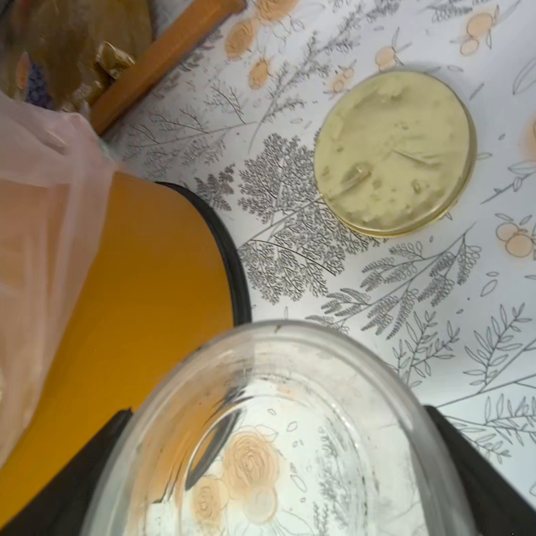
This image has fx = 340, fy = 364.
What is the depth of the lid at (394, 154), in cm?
18.2
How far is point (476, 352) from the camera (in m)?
0.159
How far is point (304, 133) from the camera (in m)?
0.225
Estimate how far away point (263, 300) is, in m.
0.224
